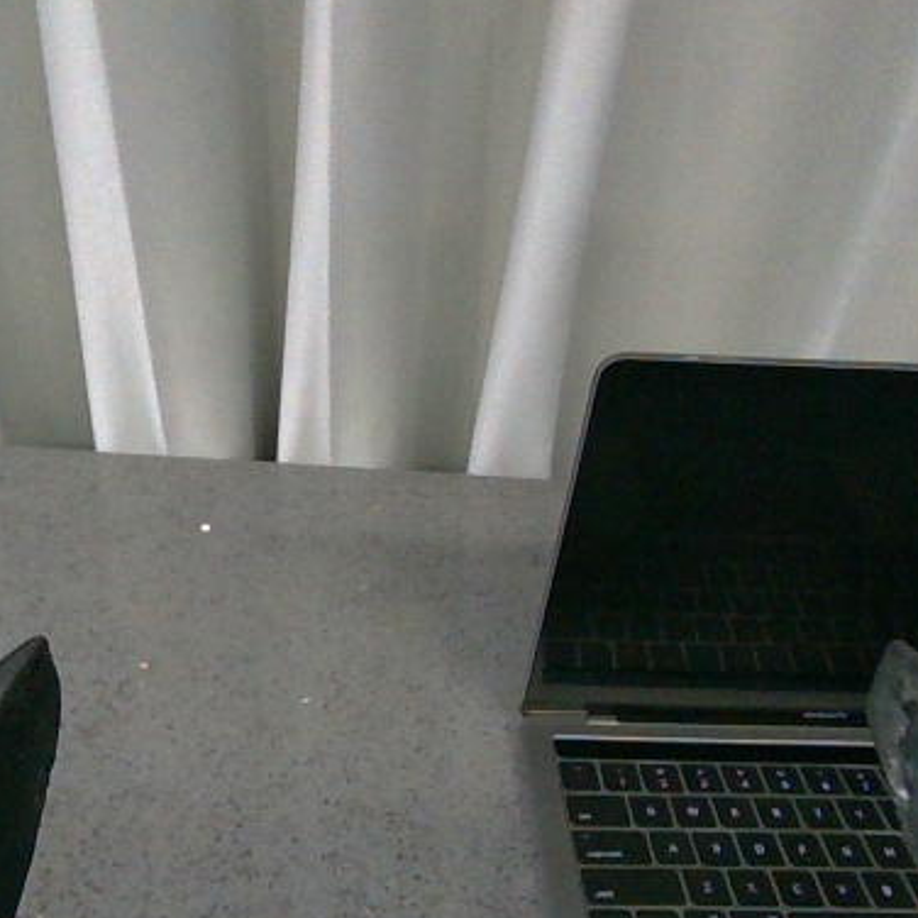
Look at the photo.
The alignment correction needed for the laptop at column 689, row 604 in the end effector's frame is 13.1 centimeters to the right and 18.9 centimeters down.
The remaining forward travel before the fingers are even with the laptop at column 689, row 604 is 25.7 centimeters.
